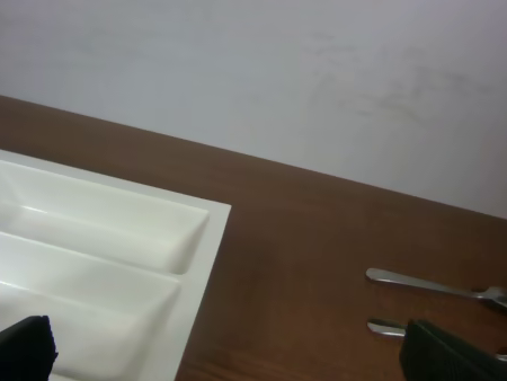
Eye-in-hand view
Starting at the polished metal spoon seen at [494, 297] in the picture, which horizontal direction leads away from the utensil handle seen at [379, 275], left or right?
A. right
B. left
A
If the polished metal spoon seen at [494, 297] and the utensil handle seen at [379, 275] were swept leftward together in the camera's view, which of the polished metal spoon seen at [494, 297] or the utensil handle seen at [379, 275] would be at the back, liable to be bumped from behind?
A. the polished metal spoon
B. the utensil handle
A
